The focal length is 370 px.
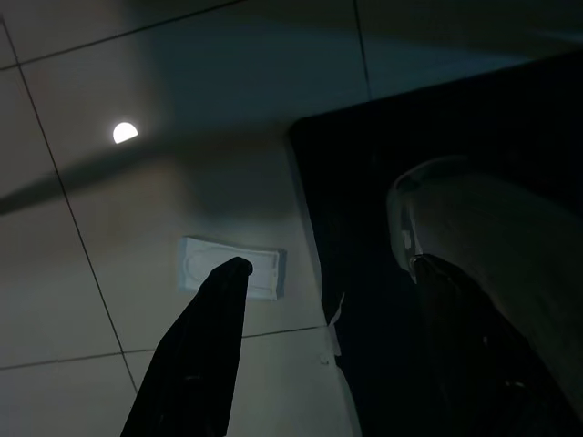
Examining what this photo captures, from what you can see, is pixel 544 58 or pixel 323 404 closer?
pixel 544 58

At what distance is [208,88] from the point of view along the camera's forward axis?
59.9cm

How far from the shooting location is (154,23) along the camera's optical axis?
58.6cm

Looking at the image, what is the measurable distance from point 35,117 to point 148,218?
0.248 meters

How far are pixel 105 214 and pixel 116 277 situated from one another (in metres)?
0.114

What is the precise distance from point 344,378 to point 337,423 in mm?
114

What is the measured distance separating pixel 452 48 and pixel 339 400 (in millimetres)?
667

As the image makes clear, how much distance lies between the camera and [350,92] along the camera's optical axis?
58.3 cm

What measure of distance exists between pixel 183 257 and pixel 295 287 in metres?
0.210

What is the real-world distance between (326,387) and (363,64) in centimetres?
60.0

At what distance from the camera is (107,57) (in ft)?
1.970

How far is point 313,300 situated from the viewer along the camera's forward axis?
26.87 inches

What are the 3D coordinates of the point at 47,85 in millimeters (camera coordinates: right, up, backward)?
(-409, 220, -611)

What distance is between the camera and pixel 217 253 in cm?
66.6

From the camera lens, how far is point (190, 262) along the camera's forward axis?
0.674 m

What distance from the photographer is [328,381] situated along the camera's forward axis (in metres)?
0.731

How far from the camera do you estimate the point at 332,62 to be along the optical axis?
57.5 cm

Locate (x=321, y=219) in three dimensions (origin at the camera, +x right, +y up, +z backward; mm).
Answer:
(44, -4, -638)

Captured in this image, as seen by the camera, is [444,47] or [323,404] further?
[323,404]

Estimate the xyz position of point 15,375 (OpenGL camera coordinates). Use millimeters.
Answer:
(-527, -298, -699)
